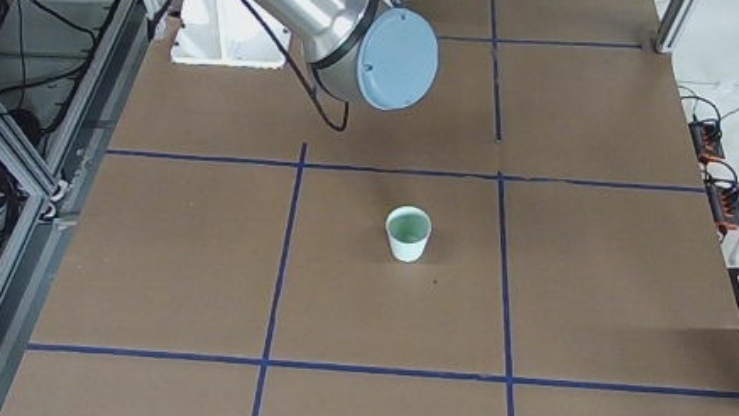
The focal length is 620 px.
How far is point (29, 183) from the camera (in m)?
2.05
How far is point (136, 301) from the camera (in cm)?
108.2
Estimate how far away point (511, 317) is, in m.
1.06
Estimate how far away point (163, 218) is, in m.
1.18
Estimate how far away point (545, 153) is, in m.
1.27
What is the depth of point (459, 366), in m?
1.02
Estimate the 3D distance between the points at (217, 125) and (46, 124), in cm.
127.6
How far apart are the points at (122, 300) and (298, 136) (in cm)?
46.2
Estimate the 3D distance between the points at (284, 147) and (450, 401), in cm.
59.4
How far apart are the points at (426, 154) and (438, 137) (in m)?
0.05
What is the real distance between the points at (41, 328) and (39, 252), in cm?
117.6
